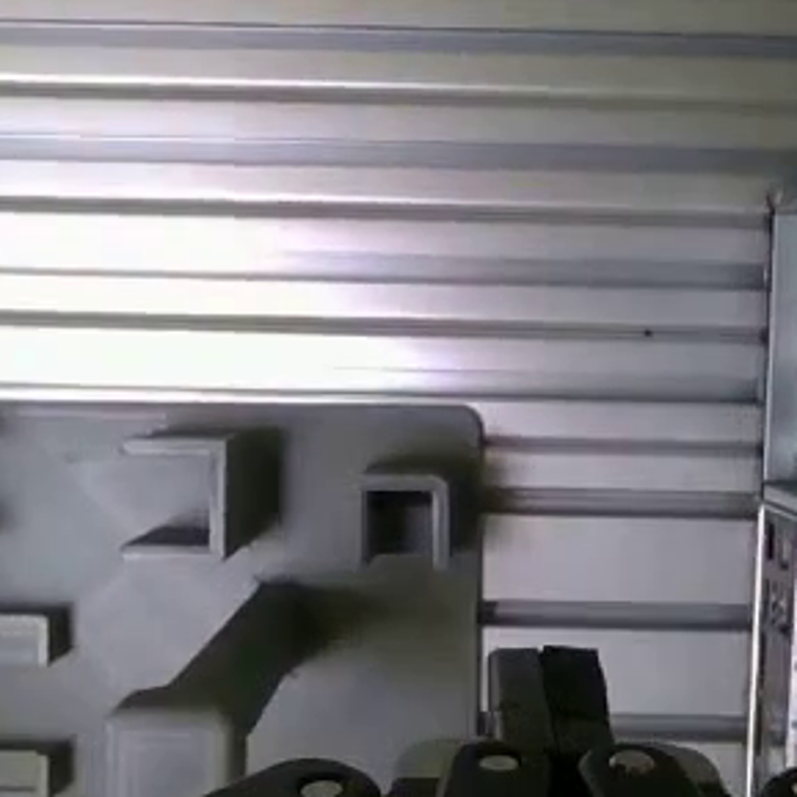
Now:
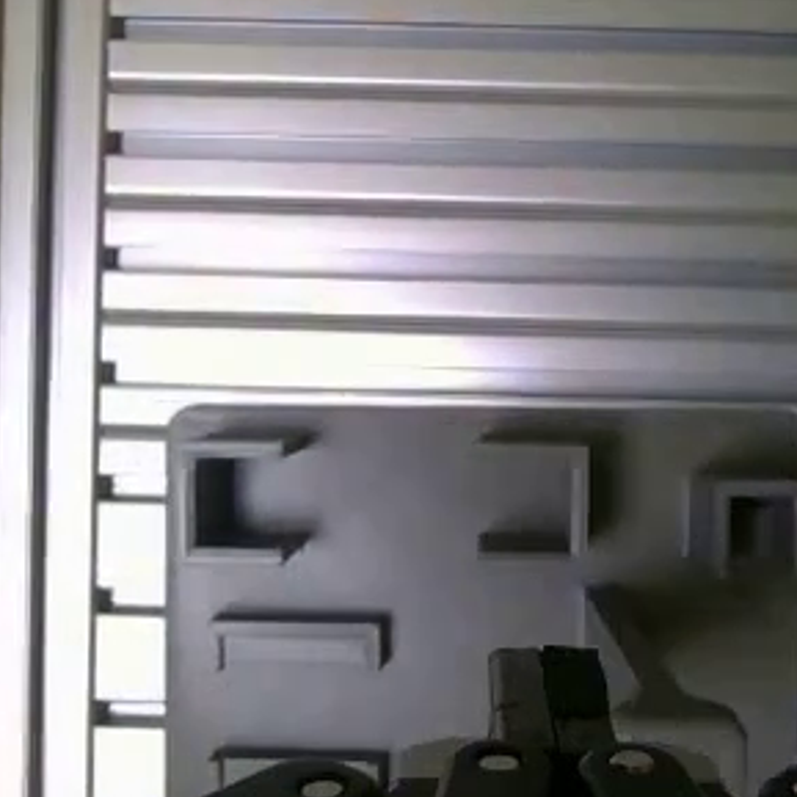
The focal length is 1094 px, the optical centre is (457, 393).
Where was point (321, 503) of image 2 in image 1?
[1, 496]
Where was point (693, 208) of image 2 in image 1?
[372, 204]
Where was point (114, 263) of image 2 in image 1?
out of view
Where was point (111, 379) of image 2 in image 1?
out of view
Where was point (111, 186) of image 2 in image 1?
out of view
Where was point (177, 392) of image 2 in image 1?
out of view
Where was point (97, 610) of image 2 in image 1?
out of view
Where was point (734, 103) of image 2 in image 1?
[413, 100]
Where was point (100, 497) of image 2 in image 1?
out of view
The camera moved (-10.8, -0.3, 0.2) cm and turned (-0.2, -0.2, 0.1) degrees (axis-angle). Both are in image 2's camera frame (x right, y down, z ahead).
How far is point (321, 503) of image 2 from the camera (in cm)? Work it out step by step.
In image 1: (1, 496)
Lens distortion: small
With the camera's turn undone = (1, 496) rotated by (0.2, 0.2, -0.1) degrees = (6, 493)
Parallax in x = 6 - 321 = -315 px
Pixels from centre = 6 - 457 = -451 px
Depth = (focal length × move right - pixels from centre × move ahead) / parallax = (1094 × (-10.8) - (-451) × 0.2) / (-315) = (-11815.2 - (-90.2)) / (-315) = -11725 / (-315) = 37.2 cm
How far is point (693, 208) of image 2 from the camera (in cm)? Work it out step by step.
In image 1: (372, 204)
Lens distortion: small
With the camera's turn undone = (372, 204) rotated by (0.2, 0.2, -0.1) degrees = (375, 200)
Parallax in x = 375 - 693 = -318 px
Pixels from centre = 375 - 457 = -82 px
Depth = (focal length × move right - pixels from centre × move ahead) / parallax = (1094 × (-10.8) - (-82) × 0.2) / (-318) = (-11815.2 - (-16.4)) / (-318) = -11798.8 / (-318) = 37.1 cm
